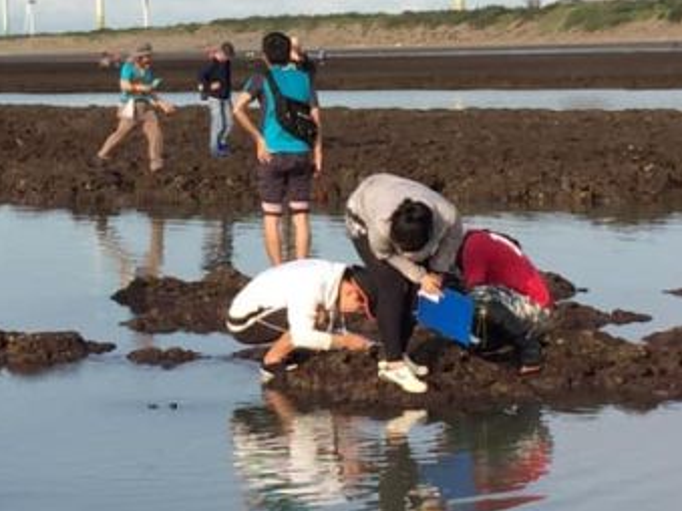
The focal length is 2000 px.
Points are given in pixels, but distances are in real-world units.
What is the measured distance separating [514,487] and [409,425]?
5.42 ft

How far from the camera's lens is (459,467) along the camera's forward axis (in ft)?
34.8

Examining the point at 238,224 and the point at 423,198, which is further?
the point at 238,224

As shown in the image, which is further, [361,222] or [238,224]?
[238,224]

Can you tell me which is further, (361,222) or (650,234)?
(650,234)

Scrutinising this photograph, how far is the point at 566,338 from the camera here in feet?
43.4

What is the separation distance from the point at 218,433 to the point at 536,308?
8.40 ft

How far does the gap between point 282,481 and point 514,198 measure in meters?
14.3

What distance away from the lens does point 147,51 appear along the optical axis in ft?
87.8

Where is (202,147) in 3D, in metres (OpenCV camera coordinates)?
(-2.23, -1.73, 32.16)

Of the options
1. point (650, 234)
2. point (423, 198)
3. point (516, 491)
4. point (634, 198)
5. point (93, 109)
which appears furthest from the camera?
point (93, 109)

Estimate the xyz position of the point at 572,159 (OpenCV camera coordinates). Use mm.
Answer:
(3141, -1304, 27450)

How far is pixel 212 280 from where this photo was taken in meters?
16.4

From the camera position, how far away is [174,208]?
2413cm

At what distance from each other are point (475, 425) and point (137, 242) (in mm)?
9391

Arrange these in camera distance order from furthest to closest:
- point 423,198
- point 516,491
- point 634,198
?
1. point 634,198
2. point 423,198
3. point 516,491

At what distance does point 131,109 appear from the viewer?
27.1 meters

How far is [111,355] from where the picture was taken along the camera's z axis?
45.9 feet

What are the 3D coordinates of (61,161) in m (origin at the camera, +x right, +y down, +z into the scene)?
(-4.16, -1.39, 29.61)

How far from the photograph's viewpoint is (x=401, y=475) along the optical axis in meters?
10.4

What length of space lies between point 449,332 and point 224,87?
50.1 ft

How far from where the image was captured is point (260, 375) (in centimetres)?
1320

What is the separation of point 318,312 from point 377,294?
66 cm
